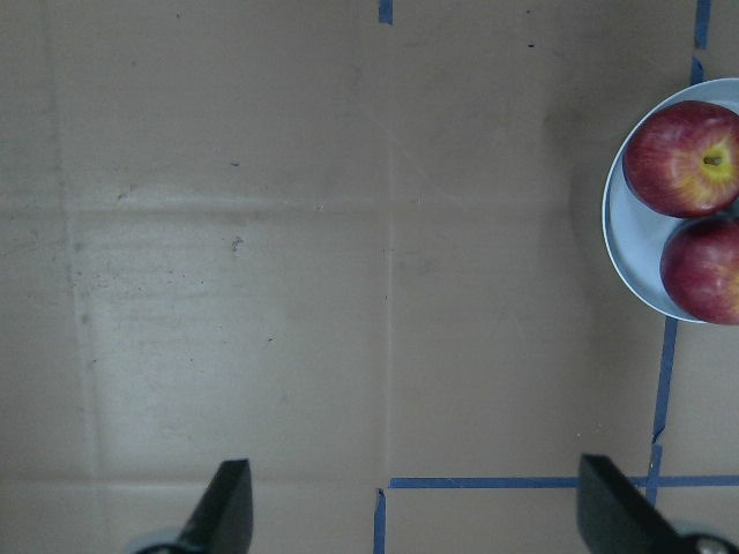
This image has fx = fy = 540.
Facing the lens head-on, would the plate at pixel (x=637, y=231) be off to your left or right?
left
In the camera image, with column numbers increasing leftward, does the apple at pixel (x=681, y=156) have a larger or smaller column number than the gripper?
smaller
